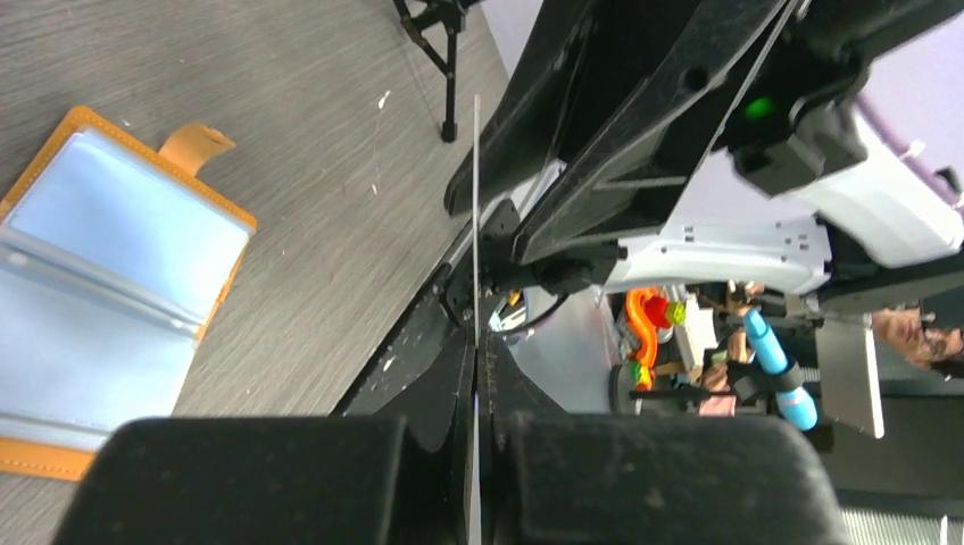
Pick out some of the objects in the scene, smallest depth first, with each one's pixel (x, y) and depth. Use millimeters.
1. orange leather notebook: [116, 260], 233 mm
2. blue cylinder: [797, 405], 723 mm

